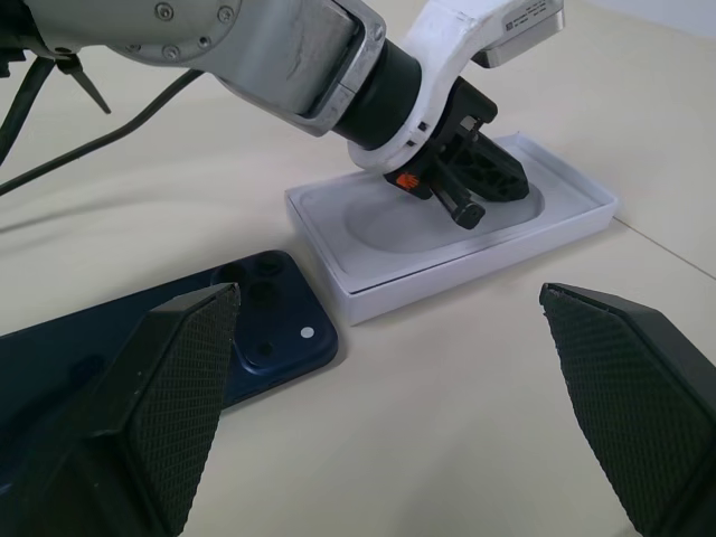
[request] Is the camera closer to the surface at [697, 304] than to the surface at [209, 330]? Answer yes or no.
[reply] No.
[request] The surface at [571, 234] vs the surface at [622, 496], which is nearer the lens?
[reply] The surface at [622, 496].
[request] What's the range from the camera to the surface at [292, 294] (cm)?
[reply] 21.5 cm.
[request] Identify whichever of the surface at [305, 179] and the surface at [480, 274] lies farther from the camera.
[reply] The surface at [305, 179].
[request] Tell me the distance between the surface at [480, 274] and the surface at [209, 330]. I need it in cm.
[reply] 17.8 cm.
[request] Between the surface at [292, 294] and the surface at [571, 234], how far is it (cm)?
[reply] 16.4 cm.
